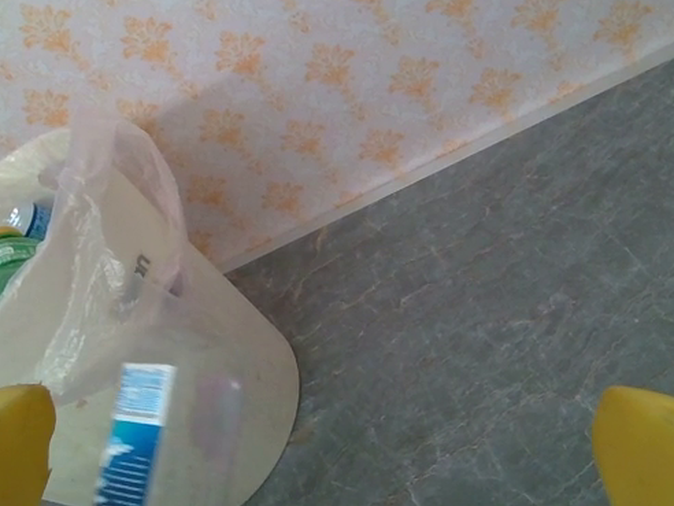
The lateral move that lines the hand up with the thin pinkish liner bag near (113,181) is 132 mm left.
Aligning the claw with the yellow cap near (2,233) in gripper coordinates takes 253 mm left and 127 mm down.
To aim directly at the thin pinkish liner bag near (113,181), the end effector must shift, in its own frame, down.
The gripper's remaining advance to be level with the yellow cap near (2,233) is 300 mm.
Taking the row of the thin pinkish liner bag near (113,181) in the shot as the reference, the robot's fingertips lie below it.
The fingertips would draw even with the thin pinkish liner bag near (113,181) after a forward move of 241 mm.
